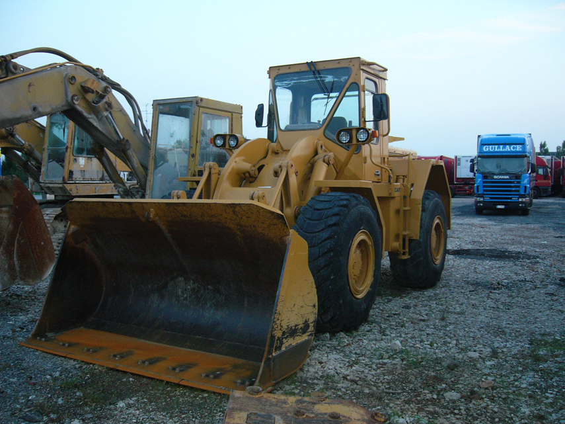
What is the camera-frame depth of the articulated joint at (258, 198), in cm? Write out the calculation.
Edges: (249, 196), (267, 202)
Real span across the view ≈ 20.1 cm
Span in pixels = √((267 − 249)² + (202 − 196)²) = 19 px
Focal length ≈ 570 px
Distance = focal length × real span / span in pixels = 570 × 20.1 / 19 = 603.0 cm
